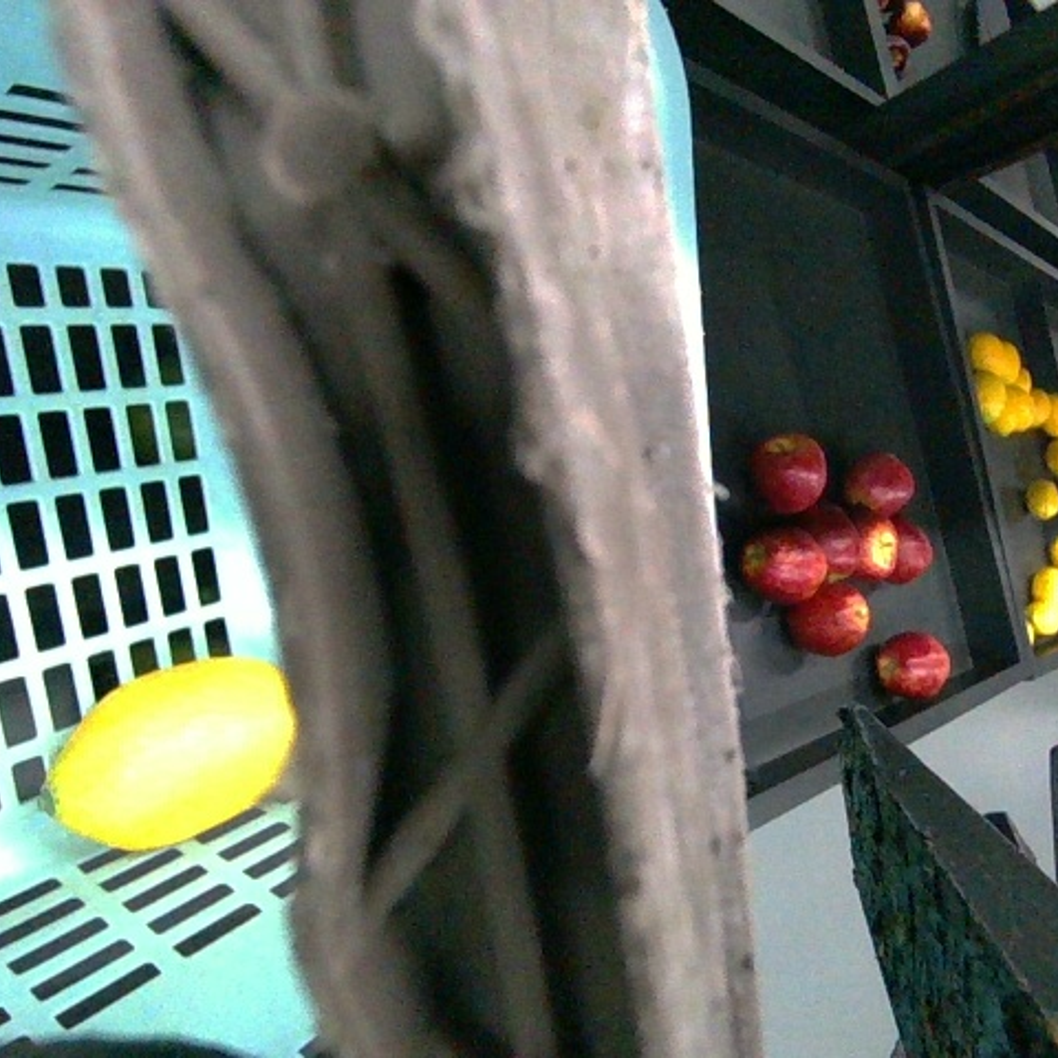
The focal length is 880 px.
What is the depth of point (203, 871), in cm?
28.5
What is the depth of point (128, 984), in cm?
24.1
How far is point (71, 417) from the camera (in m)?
0.296
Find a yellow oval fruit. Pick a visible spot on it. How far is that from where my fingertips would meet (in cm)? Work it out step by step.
Where the fingertips would meet: pixel (723, 725), depth ≈ 10.2 cm
Yellow oval fruit: pixel (175, 748), depth ≈ 28.8 cm
Forward = object depth - fingertip depth = 28.8 - 10.2 = 18.6 cm
Right of the fingertips ≈ -16.4 cm
Down from the fingertips ≈ 4.8 cm
Distance = sqrt(forward^2 + right^2 + down^2) = sqrt(18.6^2 + (-16.4)^2 + 4.8^2) = 25.3 cm
